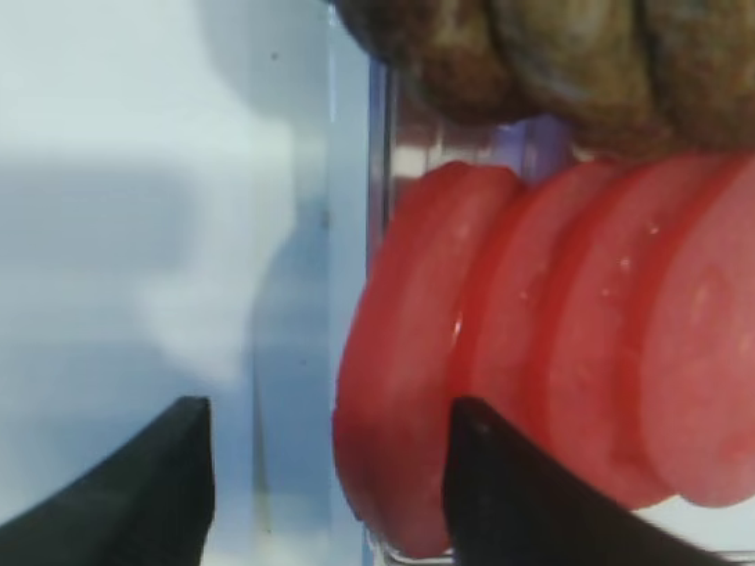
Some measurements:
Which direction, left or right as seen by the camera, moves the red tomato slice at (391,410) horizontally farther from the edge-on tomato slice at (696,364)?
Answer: left
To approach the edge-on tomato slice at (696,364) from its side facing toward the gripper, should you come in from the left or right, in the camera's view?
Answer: left
